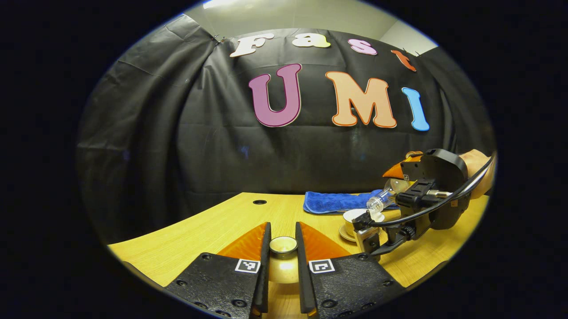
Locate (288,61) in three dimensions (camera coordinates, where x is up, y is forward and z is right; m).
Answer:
(0.594, 0.563, 0.024)

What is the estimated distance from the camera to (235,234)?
0.257m

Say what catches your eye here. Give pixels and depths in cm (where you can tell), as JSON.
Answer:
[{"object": "teacup lid", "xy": [283, 262], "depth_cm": 9.1}, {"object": "cup", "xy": [349, 225]}]

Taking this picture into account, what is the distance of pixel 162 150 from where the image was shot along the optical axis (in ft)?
1.418

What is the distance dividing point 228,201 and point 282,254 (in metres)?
0.476

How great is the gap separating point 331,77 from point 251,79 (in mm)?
398

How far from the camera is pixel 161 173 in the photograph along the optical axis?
43.1 cm

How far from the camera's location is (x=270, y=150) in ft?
2.114

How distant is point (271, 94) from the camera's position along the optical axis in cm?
57.4

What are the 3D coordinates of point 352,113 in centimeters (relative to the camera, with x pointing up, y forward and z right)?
(23.6, 52.2, 29.4)

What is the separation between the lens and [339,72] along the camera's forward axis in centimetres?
49.7

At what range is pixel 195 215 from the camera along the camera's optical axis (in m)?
0.324

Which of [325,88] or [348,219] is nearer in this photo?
[348,219]

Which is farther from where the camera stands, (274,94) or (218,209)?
(274,94)

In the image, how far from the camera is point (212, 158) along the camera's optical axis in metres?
0.611

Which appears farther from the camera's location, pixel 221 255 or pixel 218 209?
pixel 218 209

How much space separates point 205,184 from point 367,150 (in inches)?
29.78

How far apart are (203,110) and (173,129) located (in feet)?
0.610
